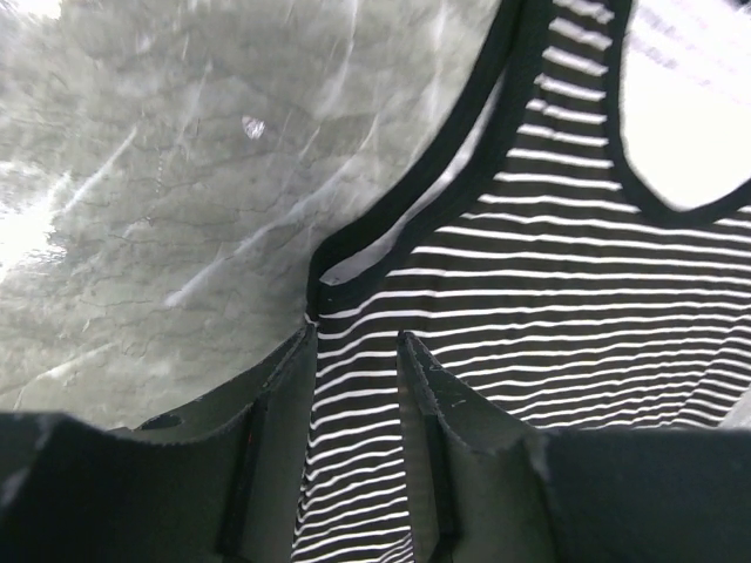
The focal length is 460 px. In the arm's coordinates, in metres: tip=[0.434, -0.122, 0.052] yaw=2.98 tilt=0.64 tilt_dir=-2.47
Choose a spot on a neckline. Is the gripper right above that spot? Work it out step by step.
Neckline: at (655, 211)
Where the gripper would land: (316, 294)
Error right in the image ~ 0.192 m
Error up in the image ~ 0.013 m
Image right, in the arm's axes = (cos(yaw), sin(yaw)) = (cos(2.98), sin(2.98)) = (-0.987, 0.161)
Image up, in the arm's axes = (-sin(yaw), cos(yaw)) = (-0.161, -0.987)
Move = error right * image right + error up * image up = 0.192 * (-0.987, 0.161) + 0.013 * (-0.161, -0.987) = (-0.192, 0.018) m
Target = tip + move = (0.434, -0.122) + (-0.192, 0.018) = (0.242, -0.104) m
Length of the move = sqrt((-0.192)**2 + 0.018**2) = 0.193 m
Lined up (within 0.02 m)? 0.193 >= 0.02, so no
